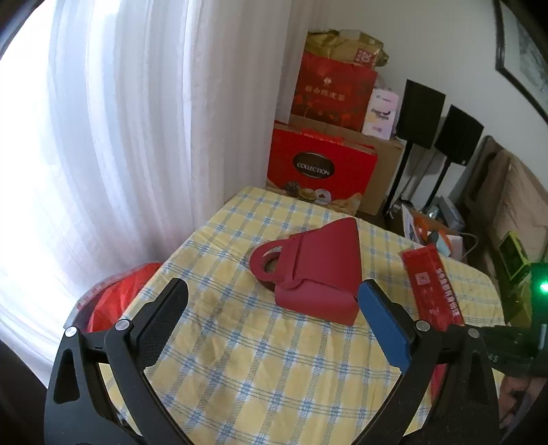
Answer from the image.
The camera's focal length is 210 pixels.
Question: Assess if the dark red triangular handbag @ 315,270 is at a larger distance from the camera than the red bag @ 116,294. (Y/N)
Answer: N

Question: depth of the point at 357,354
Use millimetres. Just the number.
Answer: 174

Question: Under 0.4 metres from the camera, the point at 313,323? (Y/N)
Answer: Y

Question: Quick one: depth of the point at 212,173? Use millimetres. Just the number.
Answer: 334

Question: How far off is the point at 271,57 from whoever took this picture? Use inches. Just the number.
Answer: 12.5

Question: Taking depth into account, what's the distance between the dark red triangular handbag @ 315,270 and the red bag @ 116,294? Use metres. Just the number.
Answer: 0.351

